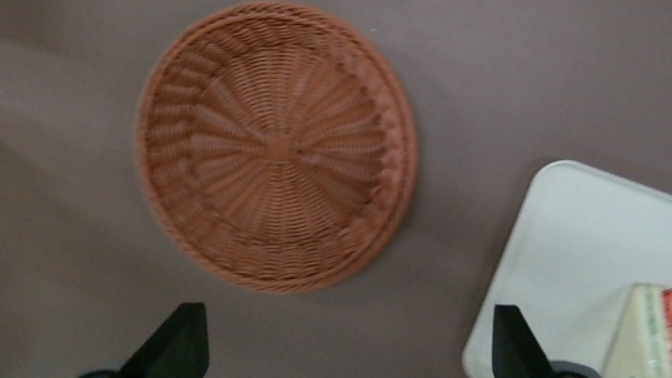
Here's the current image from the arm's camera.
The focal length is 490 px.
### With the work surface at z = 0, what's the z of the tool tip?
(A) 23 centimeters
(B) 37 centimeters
B

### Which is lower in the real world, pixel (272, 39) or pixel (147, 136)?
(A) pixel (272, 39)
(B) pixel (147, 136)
A

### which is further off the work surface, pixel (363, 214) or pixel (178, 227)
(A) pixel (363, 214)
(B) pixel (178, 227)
B

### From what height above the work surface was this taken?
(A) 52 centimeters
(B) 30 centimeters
A

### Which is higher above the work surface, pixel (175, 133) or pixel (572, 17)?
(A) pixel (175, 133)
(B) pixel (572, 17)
A

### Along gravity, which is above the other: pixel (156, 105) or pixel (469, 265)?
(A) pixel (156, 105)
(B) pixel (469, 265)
A

